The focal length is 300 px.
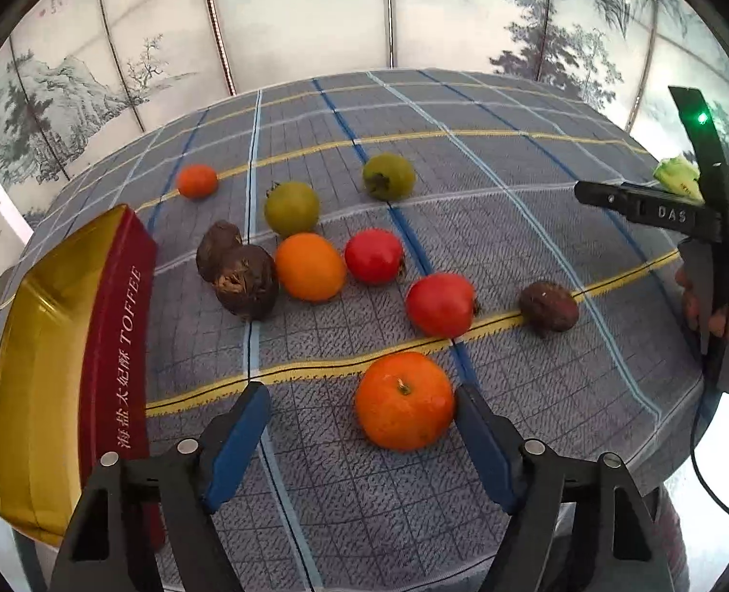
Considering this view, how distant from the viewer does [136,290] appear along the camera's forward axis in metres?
0.157

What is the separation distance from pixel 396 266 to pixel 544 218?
14.0 centimetres

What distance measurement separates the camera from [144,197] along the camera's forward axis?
0.256m

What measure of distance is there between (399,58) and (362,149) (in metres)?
0.747

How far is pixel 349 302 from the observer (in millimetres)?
160

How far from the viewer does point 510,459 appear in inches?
2.57

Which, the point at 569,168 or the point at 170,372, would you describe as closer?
the point at 170,372

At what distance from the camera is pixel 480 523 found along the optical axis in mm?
92

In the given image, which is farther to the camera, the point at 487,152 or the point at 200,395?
the point at 487,152

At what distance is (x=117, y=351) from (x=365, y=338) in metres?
0.140

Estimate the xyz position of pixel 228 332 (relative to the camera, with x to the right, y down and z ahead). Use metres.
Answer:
(-0.077, 0.020, 0.154)

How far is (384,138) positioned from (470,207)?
13.0cm

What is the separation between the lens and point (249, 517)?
99 mm

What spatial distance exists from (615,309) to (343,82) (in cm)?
50.8

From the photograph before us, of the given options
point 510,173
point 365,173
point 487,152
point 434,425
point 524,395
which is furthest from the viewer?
point 487,152

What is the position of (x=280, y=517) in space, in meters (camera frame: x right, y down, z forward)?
(-0.037, 0.097, 0.100)

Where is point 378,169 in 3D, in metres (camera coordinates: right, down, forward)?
(0.010, -0.085, 0.188)

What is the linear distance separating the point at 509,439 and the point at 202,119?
0.569m

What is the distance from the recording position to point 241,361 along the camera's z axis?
143mm

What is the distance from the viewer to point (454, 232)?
18.8 centimetres

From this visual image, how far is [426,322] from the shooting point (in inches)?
5.27

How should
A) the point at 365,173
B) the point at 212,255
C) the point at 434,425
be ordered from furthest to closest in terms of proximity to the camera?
the point at 365,173 → the point at 212,255 → the point at 434,425

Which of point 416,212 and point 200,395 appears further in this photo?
point 416,212
